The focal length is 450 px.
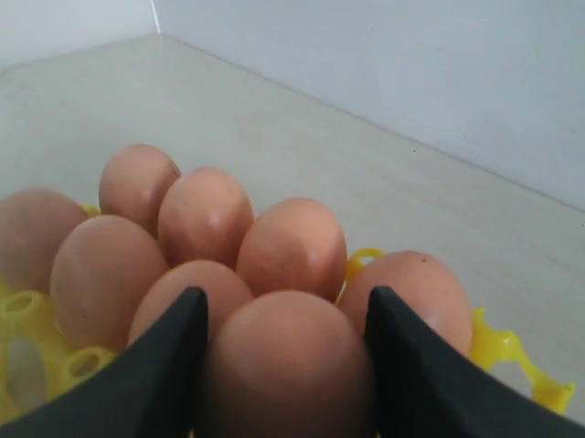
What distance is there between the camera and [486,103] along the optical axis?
0.297 meters

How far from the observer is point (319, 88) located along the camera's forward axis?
1.419 ft

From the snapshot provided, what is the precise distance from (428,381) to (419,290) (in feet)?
0.220

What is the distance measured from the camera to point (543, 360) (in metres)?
0.184

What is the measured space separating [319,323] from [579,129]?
9.28 inches

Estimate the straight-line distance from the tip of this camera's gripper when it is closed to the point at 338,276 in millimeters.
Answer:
54

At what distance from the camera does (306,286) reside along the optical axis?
162 millimetres

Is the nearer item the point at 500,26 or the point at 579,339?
the point at 579,339

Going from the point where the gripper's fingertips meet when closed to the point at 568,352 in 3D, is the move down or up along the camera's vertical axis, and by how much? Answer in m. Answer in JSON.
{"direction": "down", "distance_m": 0.031}

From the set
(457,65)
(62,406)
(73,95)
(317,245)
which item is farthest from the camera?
(73,95)

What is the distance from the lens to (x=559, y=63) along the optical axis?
0.251m

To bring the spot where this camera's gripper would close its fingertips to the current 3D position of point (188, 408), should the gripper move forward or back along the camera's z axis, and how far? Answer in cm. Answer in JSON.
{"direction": "back", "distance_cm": 2.1}

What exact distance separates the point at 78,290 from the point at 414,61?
270mm

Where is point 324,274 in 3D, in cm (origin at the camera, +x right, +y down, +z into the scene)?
(1.2, 2.8, 16.5)

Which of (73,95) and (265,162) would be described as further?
(73,95)

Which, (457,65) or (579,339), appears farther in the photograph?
(457,65)

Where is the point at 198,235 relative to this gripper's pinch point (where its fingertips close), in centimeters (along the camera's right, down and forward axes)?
(-3.8, -1.6, 6.9)

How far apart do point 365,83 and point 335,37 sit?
4.7 cm

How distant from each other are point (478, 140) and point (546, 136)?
46 millimetres

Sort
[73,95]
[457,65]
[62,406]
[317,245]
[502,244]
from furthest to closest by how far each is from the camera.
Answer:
[73,95] → [457,65] → [502,244] → [317,245] → [62,406]

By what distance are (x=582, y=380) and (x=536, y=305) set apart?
0.128 ft

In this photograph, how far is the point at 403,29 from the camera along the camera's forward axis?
325 mm

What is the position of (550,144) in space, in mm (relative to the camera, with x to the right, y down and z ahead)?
(157, -33, 275)

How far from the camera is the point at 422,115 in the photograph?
34.5 centimetres

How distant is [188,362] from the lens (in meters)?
0.098

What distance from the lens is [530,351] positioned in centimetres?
18.8

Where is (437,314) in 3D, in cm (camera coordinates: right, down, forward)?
(4.5, 3.6, 13.9)
